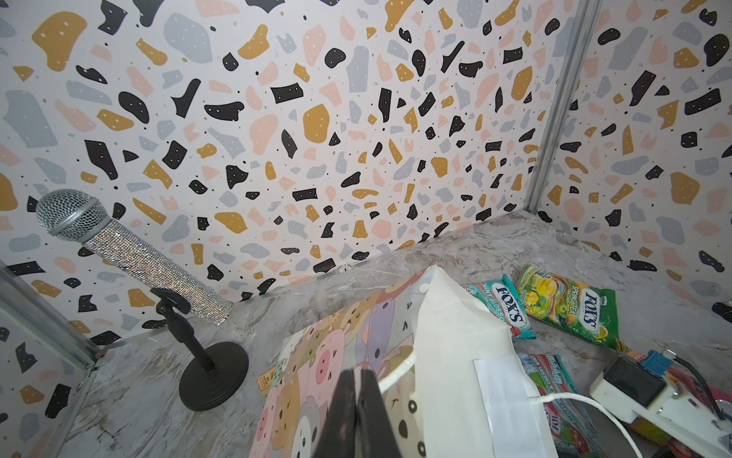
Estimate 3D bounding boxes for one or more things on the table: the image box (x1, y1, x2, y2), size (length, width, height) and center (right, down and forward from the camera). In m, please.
black microphone stand: [151, 288, 249, 411]; [0.109, 0.094, 0.197]; [-0.274, 0.173, 0.393] m

